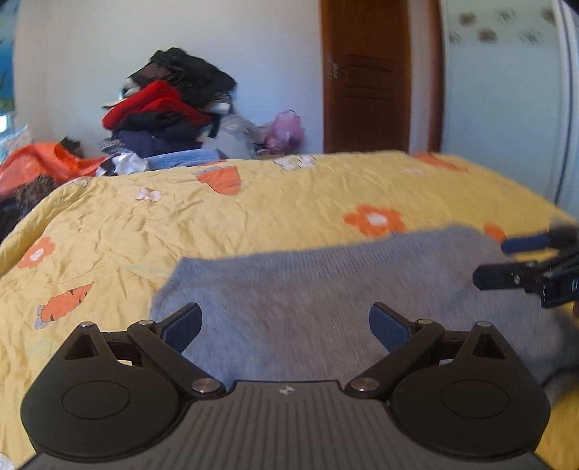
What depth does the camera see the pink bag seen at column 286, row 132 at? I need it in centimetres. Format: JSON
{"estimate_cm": 191.3}
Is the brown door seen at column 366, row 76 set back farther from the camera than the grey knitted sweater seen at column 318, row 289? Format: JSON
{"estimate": true}
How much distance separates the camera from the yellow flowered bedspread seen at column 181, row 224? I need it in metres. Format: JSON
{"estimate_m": 0.384}
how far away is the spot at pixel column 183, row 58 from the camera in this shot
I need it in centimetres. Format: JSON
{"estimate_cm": 144.8}
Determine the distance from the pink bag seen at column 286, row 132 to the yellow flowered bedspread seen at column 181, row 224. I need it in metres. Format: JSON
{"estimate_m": 1.727}
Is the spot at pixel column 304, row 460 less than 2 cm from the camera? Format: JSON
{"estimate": false}
